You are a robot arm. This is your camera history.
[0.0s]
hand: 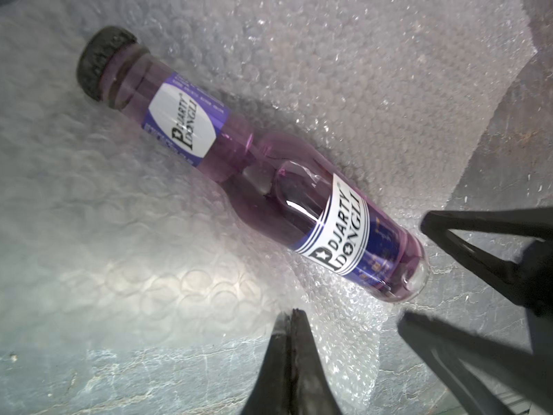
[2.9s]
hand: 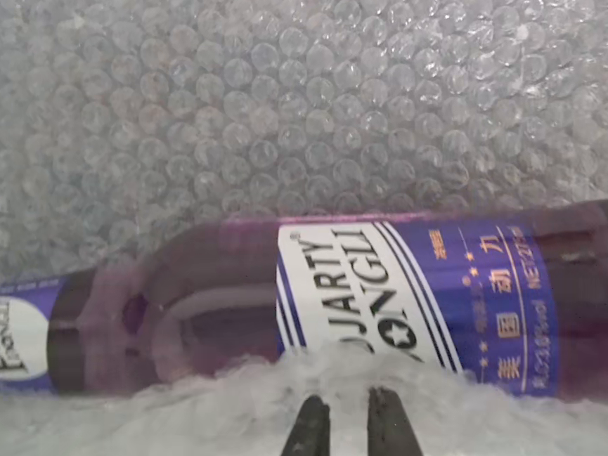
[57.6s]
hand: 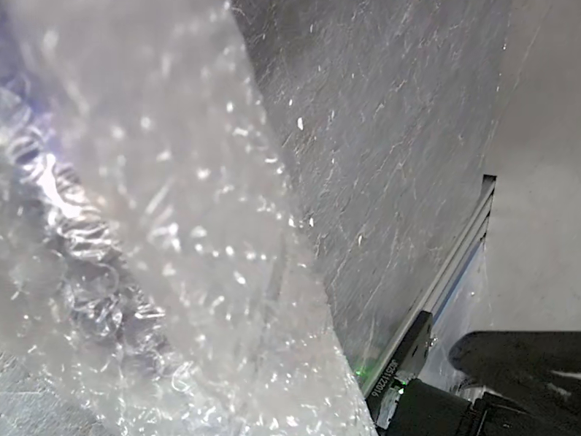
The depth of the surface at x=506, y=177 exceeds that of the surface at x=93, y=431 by 55 cm.
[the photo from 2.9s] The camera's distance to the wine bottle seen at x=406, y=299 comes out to 10 cm.
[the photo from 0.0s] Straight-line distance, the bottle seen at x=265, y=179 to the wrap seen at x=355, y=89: 12 cm.
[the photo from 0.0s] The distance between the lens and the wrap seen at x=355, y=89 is 17 cm.
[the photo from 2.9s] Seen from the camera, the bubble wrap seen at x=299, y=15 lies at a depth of 16 cm.
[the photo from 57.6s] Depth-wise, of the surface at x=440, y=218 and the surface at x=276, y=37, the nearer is the surface at x=276, y=37.
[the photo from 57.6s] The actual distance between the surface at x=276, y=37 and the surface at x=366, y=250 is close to 18 cm.
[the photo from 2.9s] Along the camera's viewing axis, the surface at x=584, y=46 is 15 cm out.
